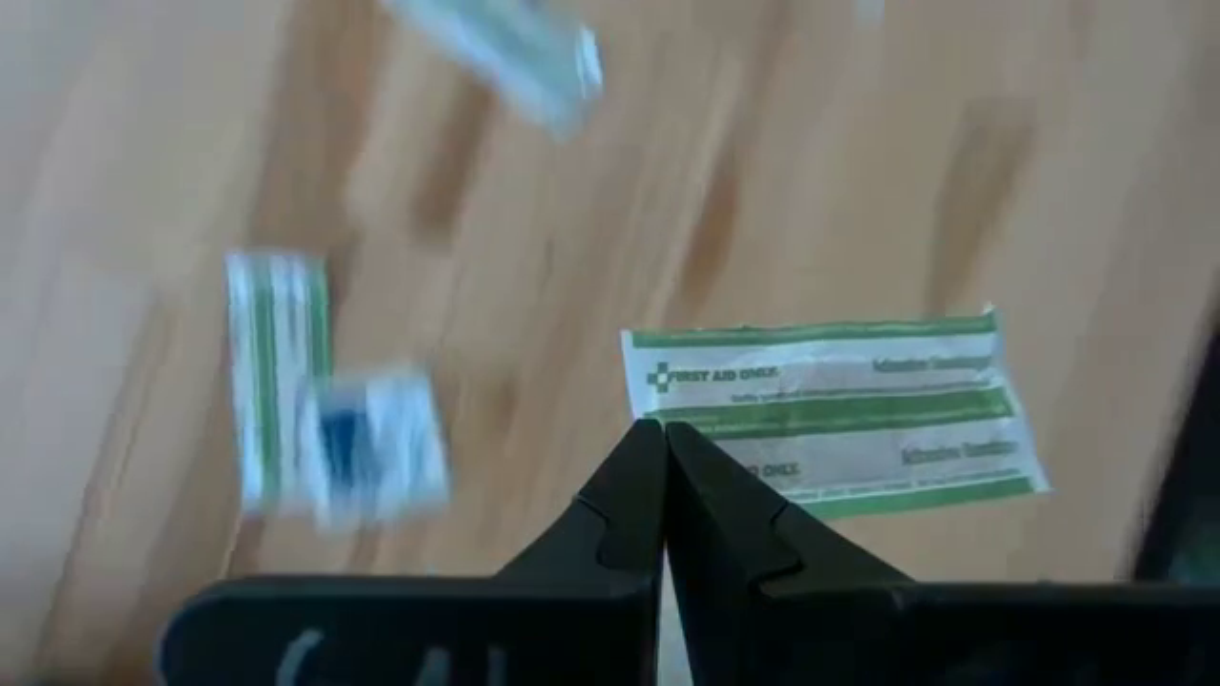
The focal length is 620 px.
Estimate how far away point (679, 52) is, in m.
0.244
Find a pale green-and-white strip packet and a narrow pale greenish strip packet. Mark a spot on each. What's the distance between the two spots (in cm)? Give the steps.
Pale green-and-white strip packet: at (904, 425), depth ~ 25.7 cm
Narrow pale greenish strip packet: at (277, 279), depth ~ 23.7 cm
Difference across the image ~ 25.8 cm
Depth difference = 25.7 - 23.7 = 2.0 cm
Straight-line distance = sqrt(difference across the image**2 + depth difference**2) = sqrt(25.8**2 + 2.0**2) = 25.9 cm
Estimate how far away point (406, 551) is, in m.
0.245
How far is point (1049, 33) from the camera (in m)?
0.255
